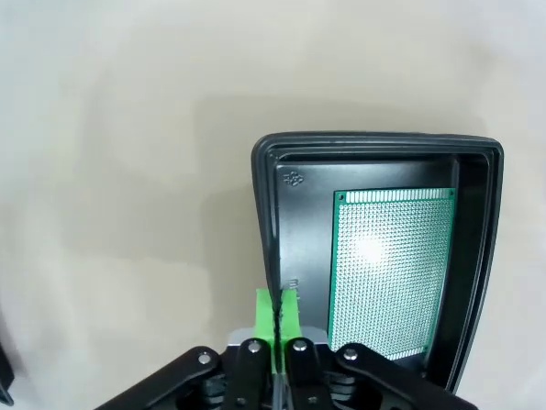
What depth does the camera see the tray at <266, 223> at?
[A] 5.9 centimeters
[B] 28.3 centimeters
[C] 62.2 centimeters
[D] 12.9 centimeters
D
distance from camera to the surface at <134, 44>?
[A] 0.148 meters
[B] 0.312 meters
A
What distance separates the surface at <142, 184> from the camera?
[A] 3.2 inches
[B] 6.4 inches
B
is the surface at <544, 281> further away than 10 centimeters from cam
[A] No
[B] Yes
B
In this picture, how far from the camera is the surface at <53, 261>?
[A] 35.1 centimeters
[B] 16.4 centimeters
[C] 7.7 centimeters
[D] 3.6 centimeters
B
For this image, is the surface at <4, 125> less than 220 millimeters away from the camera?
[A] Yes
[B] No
A
